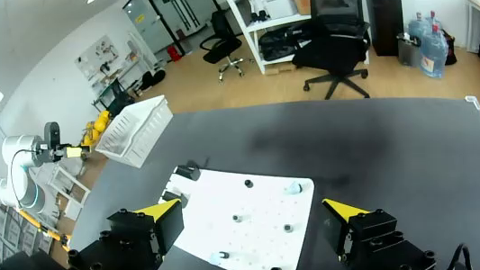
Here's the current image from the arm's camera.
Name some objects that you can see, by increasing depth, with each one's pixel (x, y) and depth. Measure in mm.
white plastic basket: [131, 130]; 700 mm
white metal shelf: [297, 17]; 1415 mm
black office chair: [228, 42]; 2167 mm
black office chair: [122, 99]; 2364 mm

